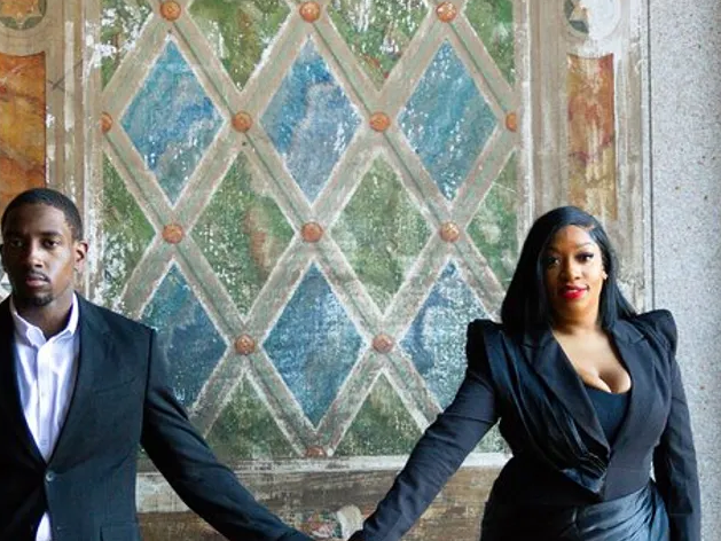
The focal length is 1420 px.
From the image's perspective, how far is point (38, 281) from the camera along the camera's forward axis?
3322 mm

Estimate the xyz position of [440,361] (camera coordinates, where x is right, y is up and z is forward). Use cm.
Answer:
(28, -32, 505)

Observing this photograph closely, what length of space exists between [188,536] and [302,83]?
64.2 inches

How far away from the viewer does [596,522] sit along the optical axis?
3459mm

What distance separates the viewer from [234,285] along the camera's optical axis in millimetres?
4951

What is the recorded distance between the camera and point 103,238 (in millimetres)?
4897

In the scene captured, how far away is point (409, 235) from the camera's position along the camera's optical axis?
503 cm

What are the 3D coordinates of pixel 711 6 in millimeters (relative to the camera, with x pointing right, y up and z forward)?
(1260, 950, 5130)

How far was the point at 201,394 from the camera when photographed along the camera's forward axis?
195 inches

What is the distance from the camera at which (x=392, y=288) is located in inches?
198

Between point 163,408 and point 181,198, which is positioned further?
point 181,198

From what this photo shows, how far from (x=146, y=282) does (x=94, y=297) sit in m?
0.19

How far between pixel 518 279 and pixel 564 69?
1.60 metres

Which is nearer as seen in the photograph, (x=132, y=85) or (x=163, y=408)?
(x=163, y=408)

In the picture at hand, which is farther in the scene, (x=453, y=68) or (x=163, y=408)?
(x=453, y=68)

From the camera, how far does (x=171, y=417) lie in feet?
11.5

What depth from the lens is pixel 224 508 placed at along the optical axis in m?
3.55

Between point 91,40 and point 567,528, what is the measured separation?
2.45m

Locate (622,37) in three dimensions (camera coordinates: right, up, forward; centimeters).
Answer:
(94, 84, 510)

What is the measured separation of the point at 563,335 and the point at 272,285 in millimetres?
1546

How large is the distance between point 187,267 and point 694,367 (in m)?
1.83
